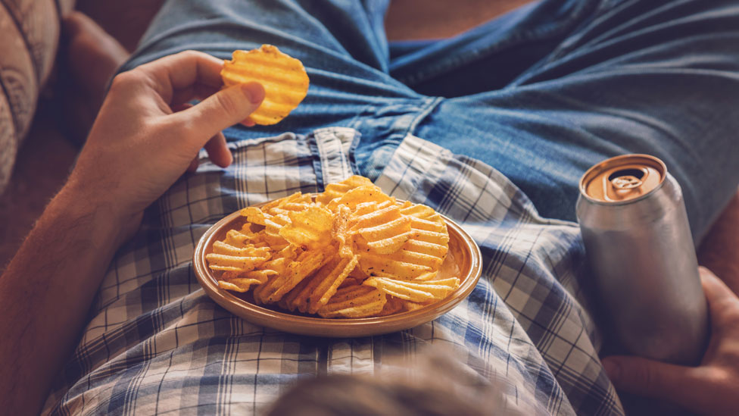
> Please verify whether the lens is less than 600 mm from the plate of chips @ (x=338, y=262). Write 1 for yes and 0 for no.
1
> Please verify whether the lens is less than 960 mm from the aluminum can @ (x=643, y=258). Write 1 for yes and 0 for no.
1
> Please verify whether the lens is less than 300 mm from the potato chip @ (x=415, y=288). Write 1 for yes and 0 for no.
0
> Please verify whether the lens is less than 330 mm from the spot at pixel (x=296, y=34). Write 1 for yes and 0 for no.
0
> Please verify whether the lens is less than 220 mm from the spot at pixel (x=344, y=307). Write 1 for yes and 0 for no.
0
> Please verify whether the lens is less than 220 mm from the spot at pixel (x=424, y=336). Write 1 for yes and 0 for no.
0
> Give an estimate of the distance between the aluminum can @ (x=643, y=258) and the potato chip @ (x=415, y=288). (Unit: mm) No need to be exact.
around 180 mm
